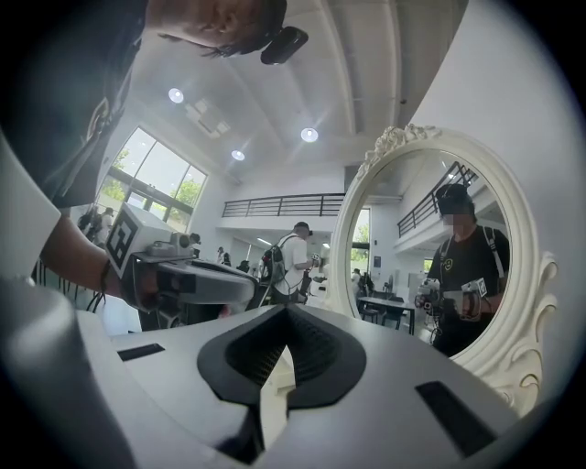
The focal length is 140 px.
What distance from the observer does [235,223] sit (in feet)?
17.699

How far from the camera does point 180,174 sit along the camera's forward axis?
4.227m

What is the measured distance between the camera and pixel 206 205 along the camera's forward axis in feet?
16.952

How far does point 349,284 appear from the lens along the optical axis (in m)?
0.432

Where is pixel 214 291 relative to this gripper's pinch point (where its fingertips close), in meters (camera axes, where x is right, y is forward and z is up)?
(-0.061, 0.004, 0.001)

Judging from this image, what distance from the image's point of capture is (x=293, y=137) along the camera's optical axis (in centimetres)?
425.1

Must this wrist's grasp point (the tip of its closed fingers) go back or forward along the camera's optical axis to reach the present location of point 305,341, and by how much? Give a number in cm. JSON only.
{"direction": "back", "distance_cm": 2.6}

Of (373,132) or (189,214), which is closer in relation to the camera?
(373,132)

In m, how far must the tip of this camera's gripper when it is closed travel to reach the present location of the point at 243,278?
0.046

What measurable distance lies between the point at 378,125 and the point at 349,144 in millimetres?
1221

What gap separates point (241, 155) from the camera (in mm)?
4880

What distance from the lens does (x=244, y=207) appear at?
5539 millimetres

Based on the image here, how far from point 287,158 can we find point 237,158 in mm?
2055

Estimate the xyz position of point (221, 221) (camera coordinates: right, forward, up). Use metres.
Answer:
(-3.040, 5.740, 0.598)

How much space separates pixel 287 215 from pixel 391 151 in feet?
14.373

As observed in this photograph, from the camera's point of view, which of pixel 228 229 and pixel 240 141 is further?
pixel 228 229

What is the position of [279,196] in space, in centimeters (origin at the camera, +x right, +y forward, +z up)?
(-37.3, 506.9, 143.9)

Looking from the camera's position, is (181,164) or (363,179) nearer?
(363,179)

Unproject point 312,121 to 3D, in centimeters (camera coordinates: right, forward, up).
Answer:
(74.0, 365.9, 363.5)

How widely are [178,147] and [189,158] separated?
0.664 m

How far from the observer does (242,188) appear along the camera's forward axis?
19.734ft

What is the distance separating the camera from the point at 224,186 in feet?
19.373

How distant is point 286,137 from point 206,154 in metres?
3.317

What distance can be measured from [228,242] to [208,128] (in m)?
4.722

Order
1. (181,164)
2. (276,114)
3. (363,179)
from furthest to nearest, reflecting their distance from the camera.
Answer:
(181,164)
(276,114)
(363,179)

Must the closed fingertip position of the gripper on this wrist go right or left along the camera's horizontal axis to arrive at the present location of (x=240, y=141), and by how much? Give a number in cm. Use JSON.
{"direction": "left", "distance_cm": 182.0}

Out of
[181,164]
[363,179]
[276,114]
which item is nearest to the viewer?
[363,179]
